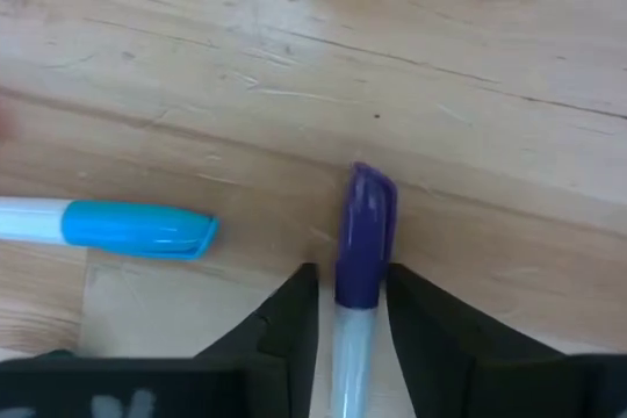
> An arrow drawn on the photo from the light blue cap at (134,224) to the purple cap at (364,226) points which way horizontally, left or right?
right
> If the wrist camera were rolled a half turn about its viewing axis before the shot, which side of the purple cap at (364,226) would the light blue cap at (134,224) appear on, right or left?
right
